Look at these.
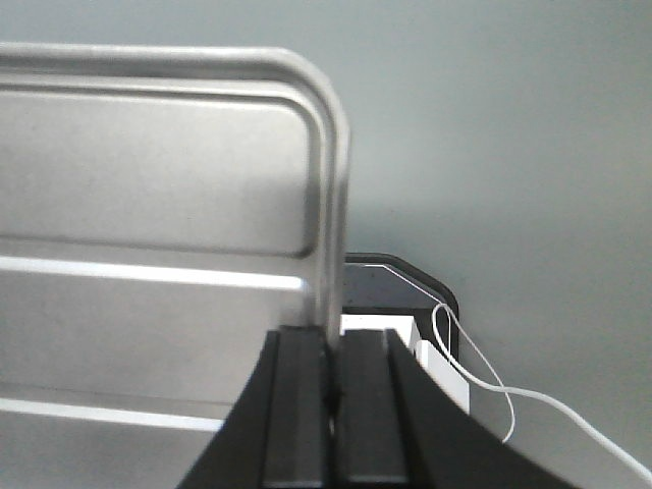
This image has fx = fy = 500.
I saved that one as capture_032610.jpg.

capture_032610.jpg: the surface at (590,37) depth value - 89 centimetres
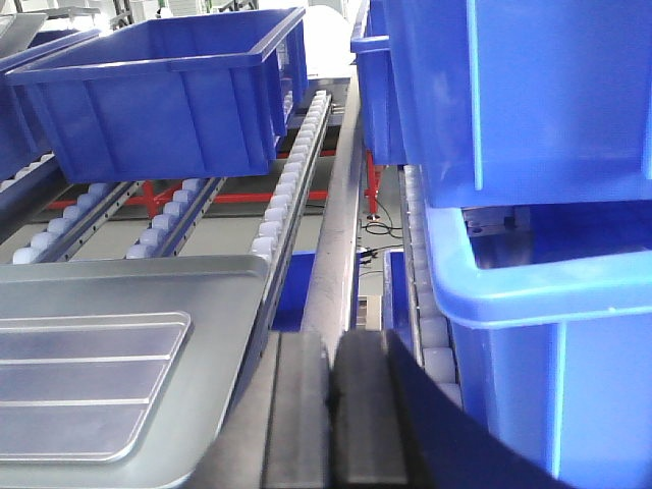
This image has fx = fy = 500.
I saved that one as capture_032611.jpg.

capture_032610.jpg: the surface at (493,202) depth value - 89 centimetres
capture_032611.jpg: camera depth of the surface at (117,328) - 42 centimetres
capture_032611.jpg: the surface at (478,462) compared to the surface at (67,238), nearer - the surface at (478,462)
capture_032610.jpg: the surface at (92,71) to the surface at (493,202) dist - 84 centimetres
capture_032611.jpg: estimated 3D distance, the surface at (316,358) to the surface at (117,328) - 37 centimetres
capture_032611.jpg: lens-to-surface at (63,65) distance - 74 centimetres
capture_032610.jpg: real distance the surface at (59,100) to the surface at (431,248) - 87 centimetres
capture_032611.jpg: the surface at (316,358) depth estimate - 10 centimetres
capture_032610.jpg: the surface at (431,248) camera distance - 95 centimetres
